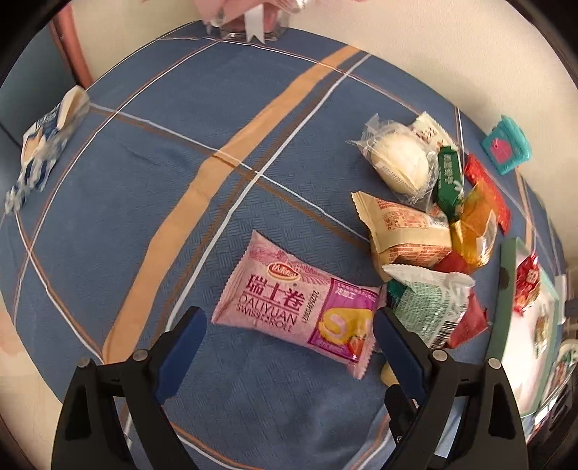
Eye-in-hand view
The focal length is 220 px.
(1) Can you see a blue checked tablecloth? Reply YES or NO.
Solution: YES
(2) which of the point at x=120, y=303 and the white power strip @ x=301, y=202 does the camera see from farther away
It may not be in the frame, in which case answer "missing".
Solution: missing
